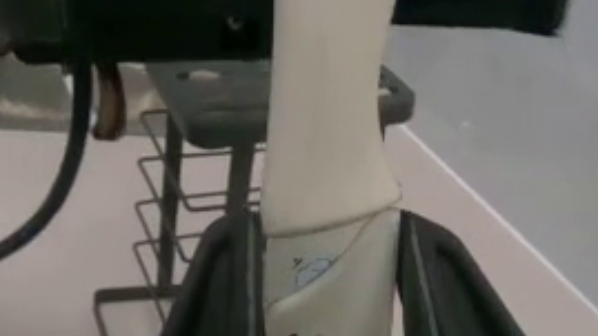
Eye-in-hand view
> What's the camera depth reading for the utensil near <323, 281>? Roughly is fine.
The utensil near <323, 281> sits about 11 cm away.
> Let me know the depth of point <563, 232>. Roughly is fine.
It's 69 cm away.
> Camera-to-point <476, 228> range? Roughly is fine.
About 77 cm from the camera.
